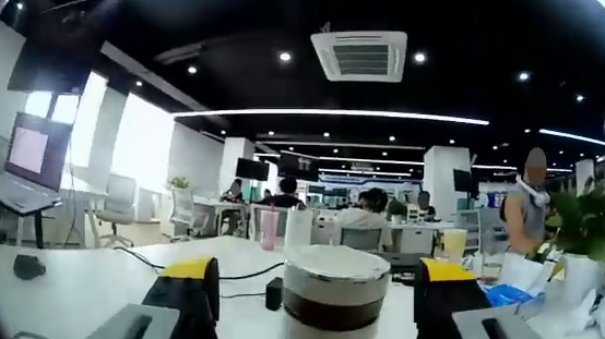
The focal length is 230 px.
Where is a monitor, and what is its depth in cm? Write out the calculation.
Pixel: (253, 170)
Endpoints: (237, 167), (268, 172)
Apparent size = sqrt((268 - 237)**2 + (172 - 167)**2) = 31 px
Actual size ~ 53.7 cm
Distance = focal length * actual size / apparent size = 230 * 53.7 / 31 = 398.4 cm
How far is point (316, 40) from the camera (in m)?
2.200
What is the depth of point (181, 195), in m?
2.914
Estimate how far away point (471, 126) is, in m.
4.019
